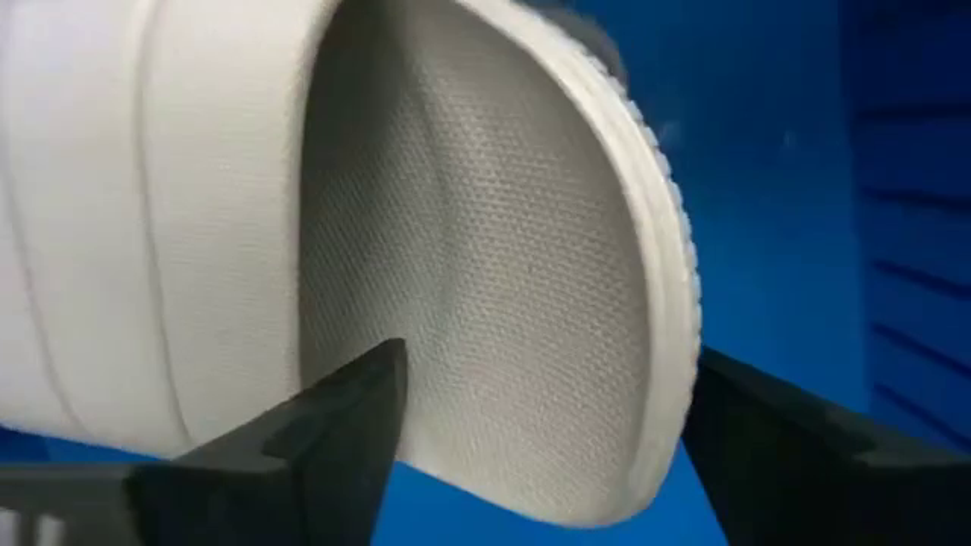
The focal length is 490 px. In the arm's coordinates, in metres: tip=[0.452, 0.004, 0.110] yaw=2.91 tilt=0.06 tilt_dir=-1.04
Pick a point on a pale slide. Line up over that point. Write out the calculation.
Pale slide: at (501, 258)
Going straight down, the gripper lands at: (530, 357)
Error right in the image ≈ -0.007 m
Error up in the image ≈ 0.025 m
Image right, in the arm's axes = (cos(yaw), sin(yaw)) = (cos(2.91), sin(2.91)) = (-0.973, 0.230)
Image up, in the arm's axes = (-sin(yaw), cos(yaw)) = (-0.230, -0.973)
Move = error right × image right + error up × image up = -0.007 × (-0.973, 0.230) + 0.025 × (-0.230, -0.973) = (0.001, -0.026) m
New position = tip + move = (0.452, 0.004) + (0.001, -0.026) = (0.453, -0.022) m
Distance to move = √(0.001² + (-0.026)²) = 0.026 m
Lined up before the move (within 0.02 m)? 0.026 ≥ 0.02, so no
